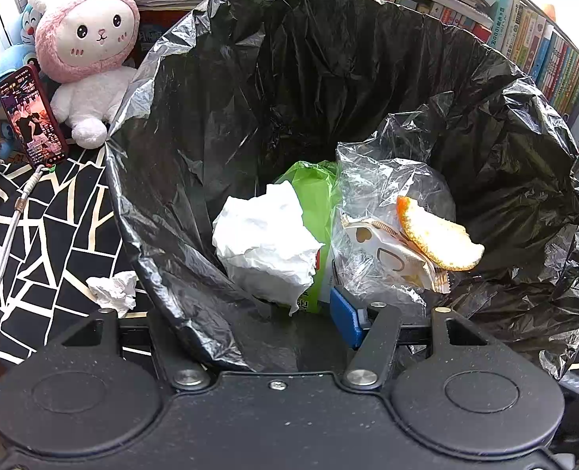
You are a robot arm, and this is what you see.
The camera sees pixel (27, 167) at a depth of 321mm.
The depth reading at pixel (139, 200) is 89mm.
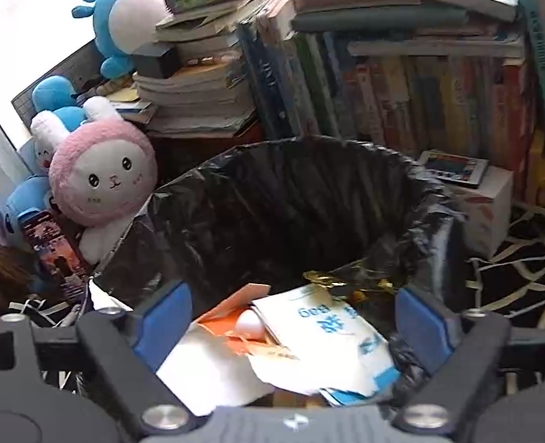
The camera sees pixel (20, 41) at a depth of 692mm.
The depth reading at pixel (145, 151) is 644mm.
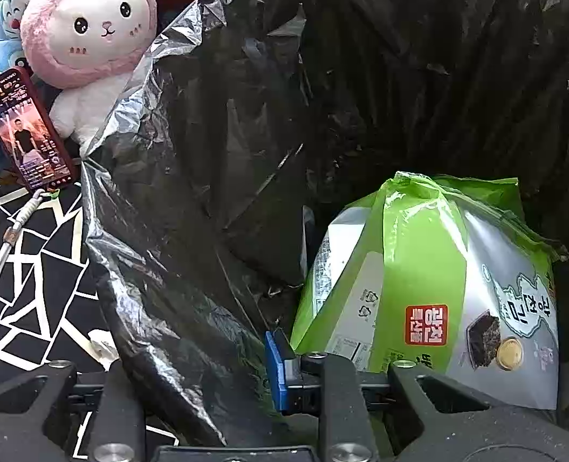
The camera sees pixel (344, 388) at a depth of 84mm.
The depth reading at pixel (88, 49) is 373mm.
